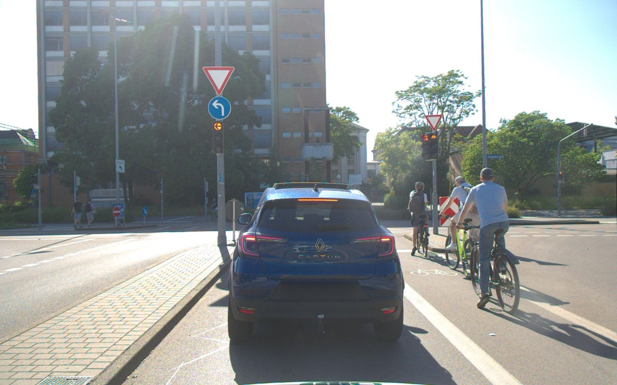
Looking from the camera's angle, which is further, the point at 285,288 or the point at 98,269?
the point at 98,269

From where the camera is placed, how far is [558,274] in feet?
32.1

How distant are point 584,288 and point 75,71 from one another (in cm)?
5132

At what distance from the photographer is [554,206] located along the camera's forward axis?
44300 millimetres

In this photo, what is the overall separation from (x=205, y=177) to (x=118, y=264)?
137 feet

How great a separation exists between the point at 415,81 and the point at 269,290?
65.7 meters

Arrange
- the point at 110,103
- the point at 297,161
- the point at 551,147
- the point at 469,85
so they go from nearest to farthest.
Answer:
the point at 551,147 < the point at 110,103 < the point at 469,85 < the point at 297,161

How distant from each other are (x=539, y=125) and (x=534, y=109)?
5.10m

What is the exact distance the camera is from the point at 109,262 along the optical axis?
463 inches

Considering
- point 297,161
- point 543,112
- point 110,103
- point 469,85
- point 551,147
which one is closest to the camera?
point 551,147

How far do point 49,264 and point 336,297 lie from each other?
9.63 metres

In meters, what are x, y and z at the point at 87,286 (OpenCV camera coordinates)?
(-3.68, 1.52, 8.46)

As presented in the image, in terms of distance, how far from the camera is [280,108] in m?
79.5

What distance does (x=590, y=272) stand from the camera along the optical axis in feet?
32.7

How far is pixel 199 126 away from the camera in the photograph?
51.0 meters

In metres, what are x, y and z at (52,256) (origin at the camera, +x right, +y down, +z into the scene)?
(-6.87, 1.70, 13.67)

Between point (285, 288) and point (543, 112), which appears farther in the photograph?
point (543, 112)

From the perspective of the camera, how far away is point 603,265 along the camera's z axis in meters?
10.8

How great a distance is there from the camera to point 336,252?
4851mm

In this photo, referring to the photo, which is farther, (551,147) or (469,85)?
(469,85)

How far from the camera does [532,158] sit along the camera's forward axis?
4393cm

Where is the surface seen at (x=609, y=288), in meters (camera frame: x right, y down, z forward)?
(4.77, 1.53, 8.36)

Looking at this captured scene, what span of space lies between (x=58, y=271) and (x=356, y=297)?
26.8 feet
